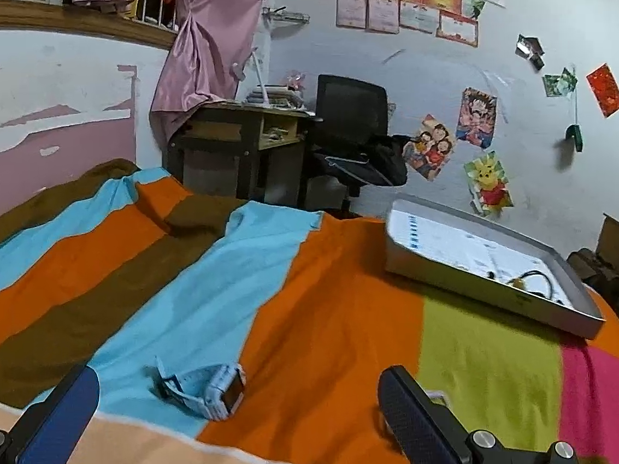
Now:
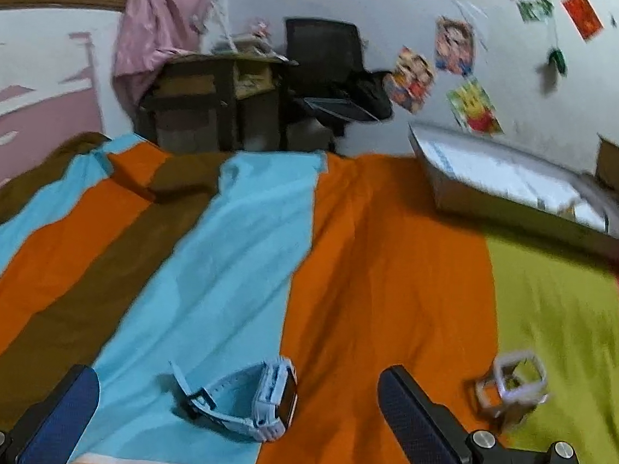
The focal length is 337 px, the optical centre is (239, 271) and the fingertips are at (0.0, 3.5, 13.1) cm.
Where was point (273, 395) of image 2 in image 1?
[221, 384]
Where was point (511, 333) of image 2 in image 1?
[430, 377]
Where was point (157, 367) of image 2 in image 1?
[146, 359]
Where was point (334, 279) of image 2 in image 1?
[291, 314]
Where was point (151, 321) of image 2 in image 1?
[147, 327]
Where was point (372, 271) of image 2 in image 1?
[318, 312]
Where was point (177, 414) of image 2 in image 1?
[153, 393]
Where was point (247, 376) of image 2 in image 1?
[209, 372]
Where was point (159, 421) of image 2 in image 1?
[139, 395]
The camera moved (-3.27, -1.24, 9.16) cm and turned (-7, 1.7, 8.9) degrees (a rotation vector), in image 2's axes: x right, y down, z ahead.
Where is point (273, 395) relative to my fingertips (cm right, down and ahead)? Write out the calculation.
Same point in image 1: (221, 384)
Lens distortion: small
Without the rotation = (221, 384) rotated by (7, -1.7, -8.9) degrees = (226, 342)
Disparity in y = 342 − 395 = -53 px
Pixels from centre = 342 − 271 = 71 px
Depth = (focal length × move down − pixels from centre × move ahead) / disparity = (337 × (-1.24) − 71 × 9.16) / (-53) = (-417.88 − 650.36) / (-53) = -1068.24 / (-53) = 20.2 cm
Right of the camera ≈ 2.1 cm
Down from the camera ≈ 7.8 cm
From the fingertips = (right, down, depth) − fingertips = (2.1, 7.8, 20.2) − (0.0, 3.5, 13.1) = (2.1, 4.3, 7.1) cm
Between the fingers? no
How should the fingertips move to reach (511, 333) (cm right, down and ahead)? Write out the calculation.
Same point in image 1: (430, 377)
Lens distortion: too large to triangulate
Depth by eye ≈ 21.0 cm
Right of the camera ≈ 22.8 cm
Down from the camera ≈ 5.2 cm
From the fingertips = (right, down, depth) − fingertips = (22.8, 5.2, 21.0) − (0.0, 3.5, 13.1) = (22.8, 1.7, 7.9) cm
Between the fingers? no
